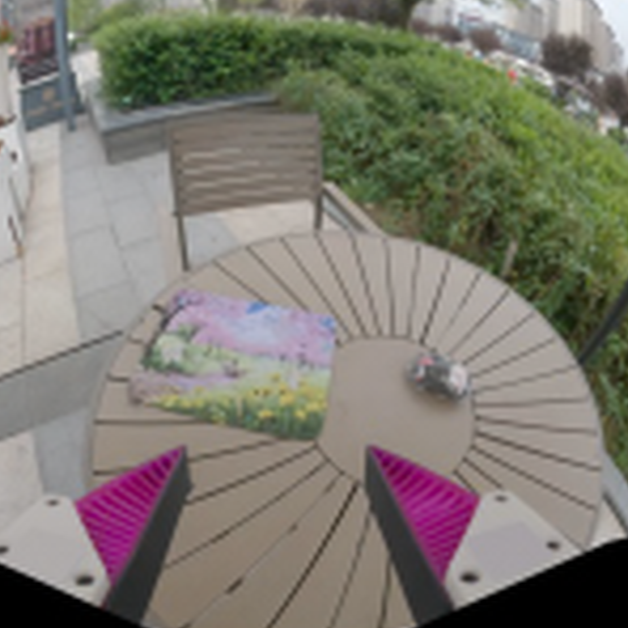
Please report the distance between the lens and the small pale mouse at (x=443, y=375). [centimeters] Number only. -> 51.0
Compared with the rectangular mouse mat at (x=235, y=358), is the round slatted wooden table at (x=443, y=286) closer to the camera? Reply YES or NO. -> NO.
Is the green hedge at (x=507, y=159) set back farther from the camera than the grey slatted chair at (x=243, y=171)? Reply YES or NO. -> YES.
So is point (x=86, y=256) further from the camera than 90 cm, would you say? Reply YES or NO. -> YES.
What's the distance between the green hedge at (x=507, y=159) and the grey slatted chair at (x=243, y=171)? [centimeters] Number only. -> 158.0
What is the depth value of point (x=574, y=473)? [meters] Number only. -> 0.433
